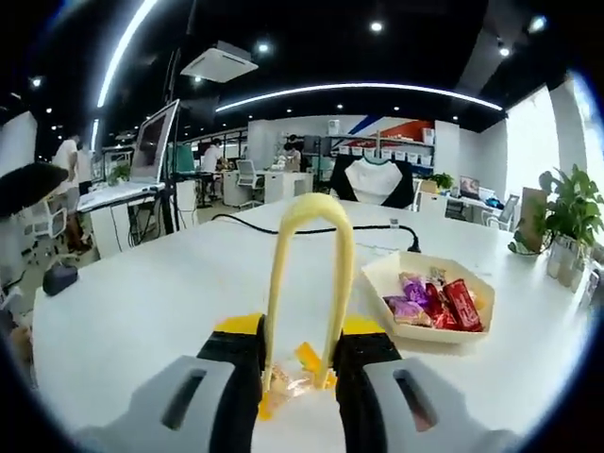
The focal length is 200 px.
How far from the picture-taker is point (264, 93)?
3.582 metres

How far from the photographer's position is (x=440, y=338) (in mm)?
135

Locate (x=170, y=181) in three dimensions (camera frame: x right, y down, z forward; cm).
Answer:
(-44.9, -15.1, 57.0)

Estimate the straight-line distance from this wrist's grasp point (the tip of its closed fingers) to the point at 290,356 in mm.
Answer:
71

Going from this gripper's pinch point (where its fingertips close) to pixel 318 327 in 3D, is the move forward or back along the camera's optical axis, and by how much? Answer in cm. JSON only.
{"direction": "forward", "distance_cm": 6.5}

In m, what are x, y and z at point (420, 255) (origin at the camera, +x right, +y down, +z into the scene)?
(0.211, 0.053, 0.299)

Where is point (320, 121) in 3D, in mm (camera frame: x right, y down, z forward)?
(570, -2912, 4995)

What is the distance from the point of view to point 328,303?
0.235m

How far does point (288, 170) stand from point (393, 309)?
4.251 m

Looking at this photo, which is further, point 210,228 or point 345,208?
point 345,208

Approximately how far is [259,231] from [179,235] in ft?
0.668

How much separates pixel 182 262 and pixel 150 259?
78 mm

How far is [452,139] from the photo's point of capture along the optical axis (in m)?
3.365

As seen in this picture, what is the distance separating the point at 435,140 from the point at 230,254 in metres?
5.098

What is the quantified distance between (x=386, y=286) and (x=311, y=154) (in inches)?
148.83

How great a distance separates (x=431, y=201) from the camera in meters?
2.163

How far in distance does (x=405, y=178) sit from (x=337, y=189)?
38.3cm

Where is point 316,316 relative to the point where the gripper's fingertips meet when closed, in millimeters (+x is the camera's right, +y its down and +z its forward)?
(8, 49, 82)

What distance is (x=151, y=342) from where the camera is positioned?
0.134 meters

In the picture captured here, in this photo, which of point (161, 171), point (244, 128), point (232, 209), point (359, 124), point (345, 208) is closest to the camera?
point (161, 171)

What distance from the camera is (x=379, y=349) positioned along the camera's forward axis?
6.5cm

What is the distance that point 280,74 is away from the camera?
3076mm

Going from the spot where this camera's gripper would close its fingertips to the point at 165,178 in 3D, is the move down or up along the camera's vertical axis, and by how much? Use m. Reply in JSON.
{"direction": "up", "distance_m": 0.213}

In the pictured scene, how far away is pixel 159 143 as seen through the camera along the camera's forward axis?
1.338ft

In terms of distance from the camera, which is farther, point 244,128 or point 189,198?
point 244,128

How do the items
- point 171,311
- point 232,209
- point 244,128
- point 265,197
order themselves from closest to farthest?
point 171,311
point 265,197
point 232,209
point 244,128

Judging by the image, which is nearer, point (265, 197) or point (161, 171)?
point (161, 171)
